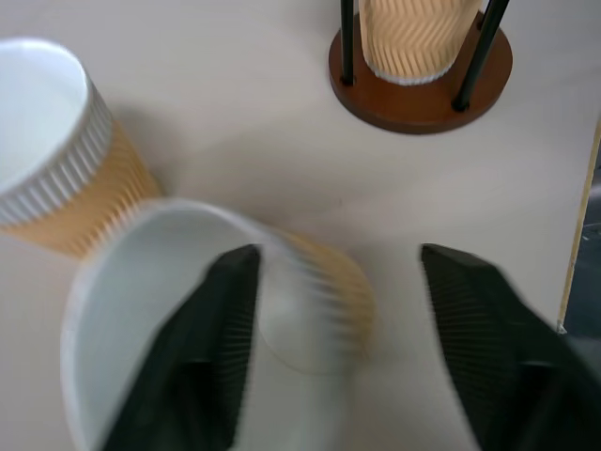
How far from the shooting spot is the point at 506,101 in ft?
0.697

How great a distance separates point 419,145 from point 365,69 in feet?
0.200

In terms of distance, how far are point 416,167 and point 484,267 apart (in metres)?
0.135

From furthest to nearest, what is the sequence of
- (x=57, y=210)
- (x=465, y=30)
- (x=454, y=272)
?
1. (x=465, y=30)
2. (x=57, y=210)
3. (x=454, y=272)

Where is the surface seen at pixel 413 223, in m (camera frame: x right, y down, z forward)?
(0.058, -0.002, 0.192)

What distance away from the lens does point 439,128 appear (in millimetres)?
207

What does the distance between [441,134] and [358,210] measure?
0.068 m

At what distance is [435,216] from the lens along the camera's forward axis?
193 mm

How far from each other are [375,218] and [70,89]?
149 mm

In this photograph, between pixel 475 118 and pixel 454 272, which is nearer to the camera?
pixel 454 272

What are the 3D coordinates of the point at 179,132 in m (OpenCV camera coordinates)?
(-0.079, -0.062, 0.241)

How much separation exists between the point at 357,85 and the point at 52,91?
0.158 m

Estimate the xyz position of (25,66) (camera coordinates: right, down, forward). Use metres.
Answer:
(-0.111, -0.065, 0.148)

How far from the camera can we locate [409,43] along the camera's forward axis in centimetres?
19.0

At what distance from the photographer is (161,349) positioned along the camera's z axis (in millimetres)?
63

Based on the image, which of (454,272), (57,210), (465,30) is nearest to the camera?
(454,272)

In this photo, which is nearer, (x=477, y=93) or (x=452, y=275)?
(x=452, y=275)

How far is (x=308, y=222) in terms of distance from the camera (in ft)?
0.654

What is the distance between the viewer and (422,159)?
0.680 feet

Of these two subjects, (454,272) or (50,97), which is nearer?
(454,272)

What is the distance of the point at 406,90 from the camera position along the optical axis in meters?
0.217

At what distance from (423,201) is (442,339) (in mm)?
120

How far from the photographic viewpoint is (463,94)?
195 millimetres
